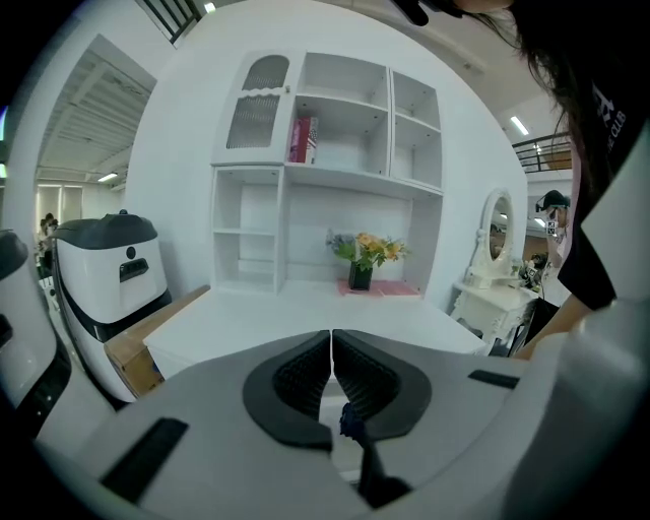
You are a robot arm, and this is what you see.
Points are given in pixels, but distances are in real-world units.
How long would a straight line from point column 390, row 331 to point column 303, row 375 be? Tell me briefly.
It's about 0.455m.
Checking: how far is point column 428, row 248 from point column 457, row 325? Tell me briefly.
It comes to 0.383m.
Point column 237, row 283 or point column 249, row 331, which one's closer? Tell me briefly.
Closer: point column 249, row 331
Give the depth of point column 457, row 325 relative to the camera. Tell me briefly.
It's 0.463m away.
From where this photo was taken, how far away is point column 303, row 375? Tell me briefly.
0.069m.
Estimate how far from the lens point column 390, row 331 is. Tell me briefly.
Close to 0.436m.
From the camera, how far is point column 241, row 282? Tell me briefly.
Its depth is about 0.642m.
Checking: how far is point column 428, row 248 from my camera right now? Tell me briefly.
Around 0.685m.
